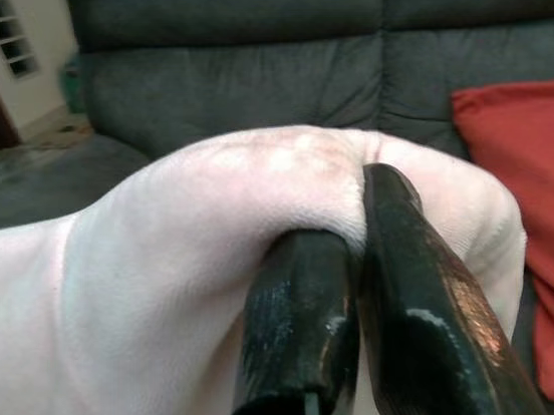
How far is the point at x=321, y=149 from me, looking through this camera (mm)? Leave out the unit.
82
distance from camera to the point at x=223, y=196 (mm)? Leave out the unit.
72
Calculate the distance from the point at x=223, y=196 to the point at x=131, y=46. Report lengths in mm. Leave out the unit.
968
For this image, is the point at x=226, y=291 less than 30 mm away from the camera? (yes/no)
No
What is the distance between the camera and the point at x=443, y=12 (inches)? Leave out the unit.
32.0
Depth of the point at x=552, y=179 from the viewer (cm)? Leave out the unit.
59.5
